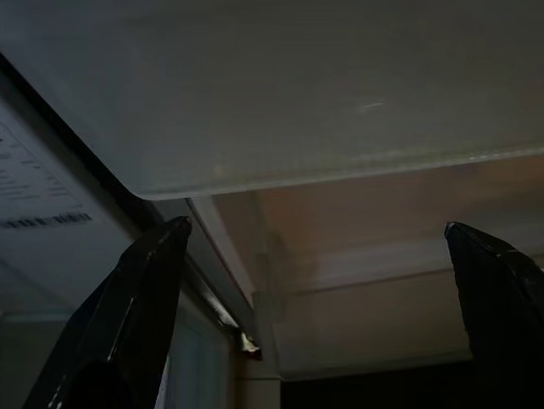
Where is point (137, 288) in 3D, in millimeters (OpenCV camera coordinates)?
(-24, 15, 78)

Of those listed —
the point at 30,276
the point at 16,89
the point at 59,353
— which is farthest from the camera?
the point at 30,276

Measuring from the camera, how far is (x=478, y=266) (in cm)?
9.1

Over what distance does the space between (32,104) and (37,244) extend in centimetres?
13.9

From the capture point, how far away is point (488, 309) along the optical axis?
0.287 feet

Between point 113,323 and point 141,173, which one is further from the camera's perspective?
point 141,173

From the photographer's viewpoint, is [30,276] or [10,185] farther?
[30,276]

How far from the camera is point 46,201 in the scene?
0.878ft

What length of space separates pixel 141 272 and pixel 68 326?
0.049 feet

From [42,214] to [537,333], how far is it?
28.3 cm

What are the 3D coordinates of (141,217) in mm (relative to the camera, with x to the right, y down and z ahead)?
(-91, 9, 309)

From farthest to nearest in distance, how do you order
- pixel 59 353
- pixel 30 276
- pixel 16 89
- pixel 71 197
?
pixel 30 276 > pixel 71 197 > pixel 16 89 > pixel 59 353

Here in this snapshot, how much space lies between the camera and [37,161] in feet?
0.770

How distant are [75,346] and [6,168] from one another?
20.9cm

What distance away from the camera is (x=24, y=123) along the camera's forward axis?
0.211m

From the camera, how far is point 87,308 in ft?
0.245

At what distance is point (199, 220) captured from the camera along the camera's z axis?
0.312 metres

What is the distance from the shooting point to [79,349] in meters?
0.067

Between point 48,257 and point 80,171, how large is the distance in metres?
0.116

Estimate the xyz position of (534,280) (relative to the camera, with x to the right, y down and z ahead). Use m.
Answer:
(0.048, 0.014, 0.078)

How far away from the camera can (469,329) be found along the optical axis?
0.327 feet

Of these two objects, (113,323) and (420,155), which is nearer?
(113,323)

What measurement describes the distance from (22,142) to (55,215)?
0.242 feet
